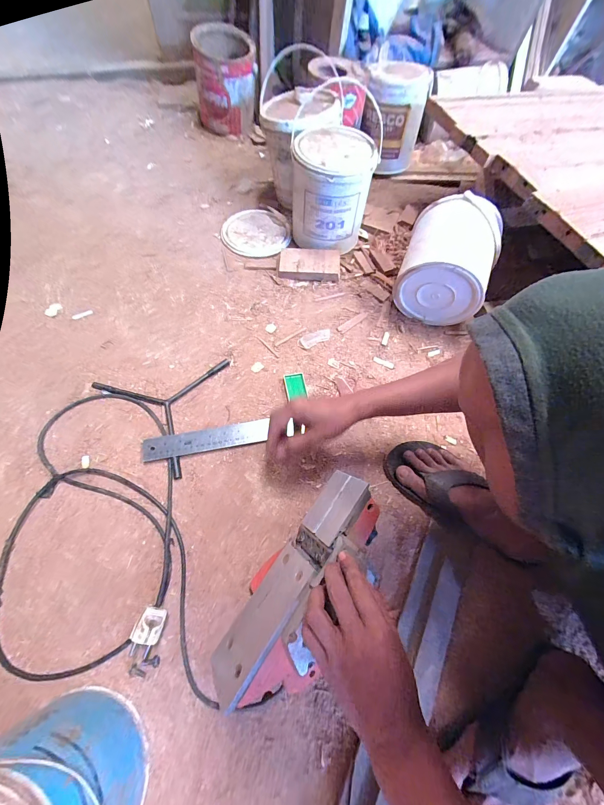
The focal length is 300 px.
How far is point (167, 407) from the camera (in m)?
0.557
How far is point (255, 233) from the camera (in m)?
0.764
